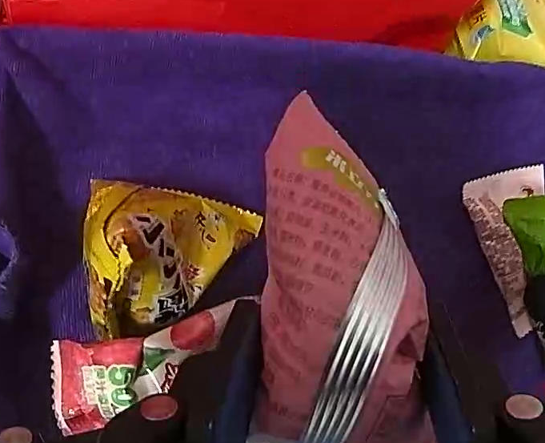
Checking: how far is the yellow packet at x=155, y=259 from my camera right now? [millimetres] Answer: 137 millimetres
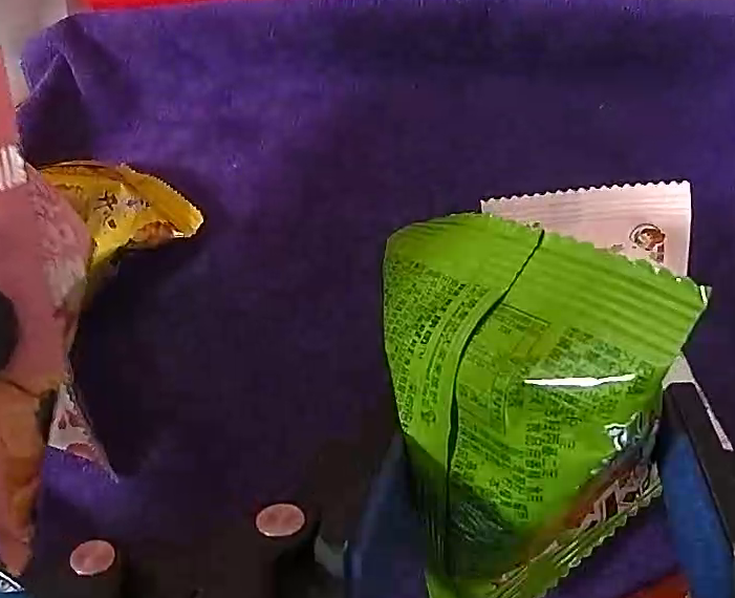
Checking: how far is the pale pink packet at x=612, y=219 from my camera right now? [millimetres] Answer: 150 millimetres
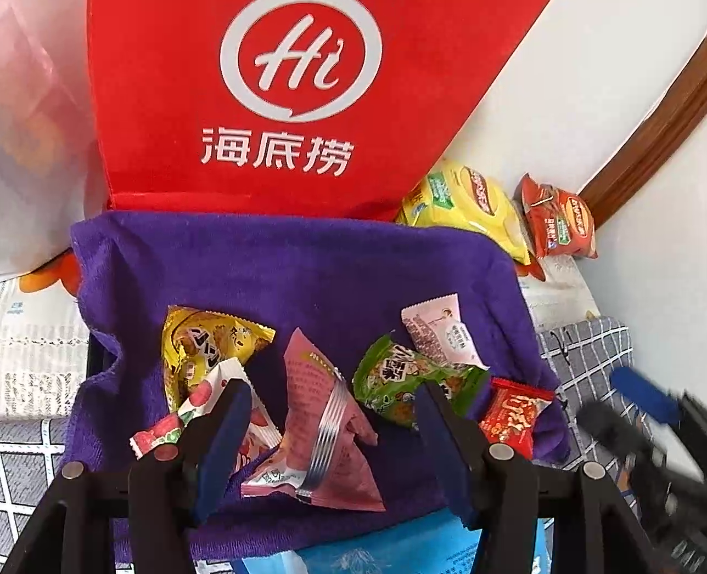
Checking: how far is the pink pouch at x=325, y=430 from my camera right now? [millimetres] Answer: 145 millimetres
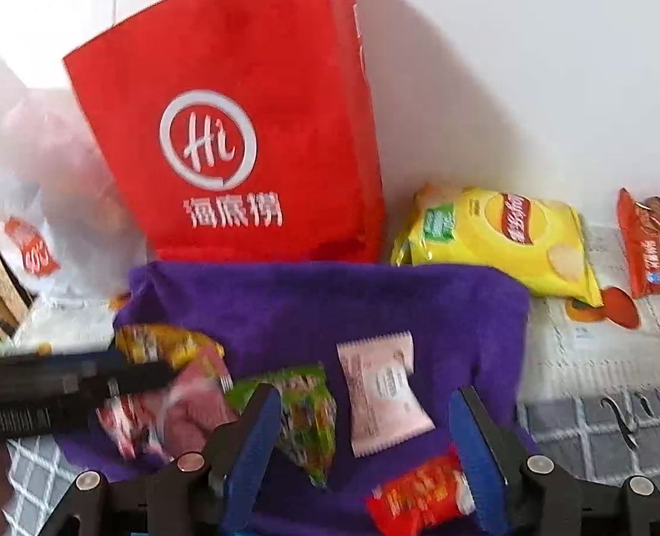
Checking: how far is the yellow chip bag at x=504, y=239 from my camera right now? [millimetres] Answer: 287 millimetres
